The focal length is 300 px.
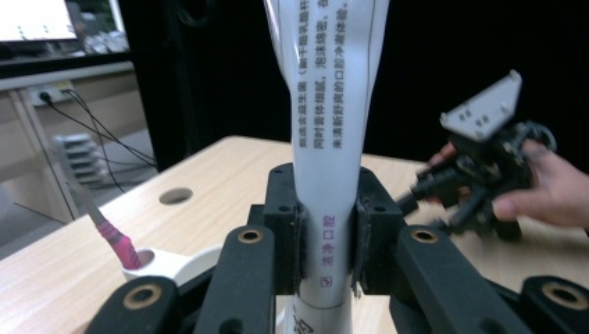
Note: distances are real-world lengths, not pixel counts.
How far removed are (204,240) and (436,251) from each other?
0.336 metres

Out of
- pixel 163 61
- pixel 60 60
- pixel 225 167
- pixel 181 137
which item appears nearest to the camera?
pixel 225 167

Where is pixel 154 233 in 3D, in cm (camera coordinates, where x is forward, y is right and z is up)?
(37.8, -17.6, -8.2)

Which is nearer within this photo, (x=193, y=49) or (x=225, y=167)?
(x=225, y=167)

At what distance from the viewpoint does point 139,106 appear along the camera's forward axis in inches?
62.80

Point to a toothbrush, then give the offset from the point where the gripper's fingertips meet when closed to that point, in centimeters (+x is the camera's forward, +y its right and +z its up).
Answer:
(111, 234), offset (6.8, -12.0, -3.3)

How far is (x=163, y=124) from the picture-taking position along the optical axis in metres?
1.392

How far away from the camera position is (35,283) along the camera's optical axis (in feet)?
1.015

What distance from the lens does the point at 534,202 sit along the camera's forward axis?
0.872 feet

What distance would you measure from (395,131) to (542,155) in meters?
0.836

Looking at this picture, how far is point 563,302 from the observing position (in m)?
0.053

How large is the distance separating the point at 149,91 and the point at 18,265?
3.600ft

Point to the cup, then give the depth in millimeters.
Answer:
(172, 266), 191 millimeters

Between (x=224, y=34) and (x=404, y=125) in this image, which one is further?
(x=224, y=34)

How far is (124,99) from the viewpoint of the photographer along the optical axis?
151.5 cm

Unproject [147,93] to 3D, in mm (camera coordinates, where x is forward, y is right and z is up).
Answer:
(1294, -632, 317)

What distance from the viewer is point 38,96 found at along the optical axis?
1.192 metres

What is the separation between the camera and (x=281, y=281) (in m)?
0.081

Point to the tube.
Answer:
(329, 125)

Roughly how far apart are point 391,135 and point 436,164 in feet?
2.623
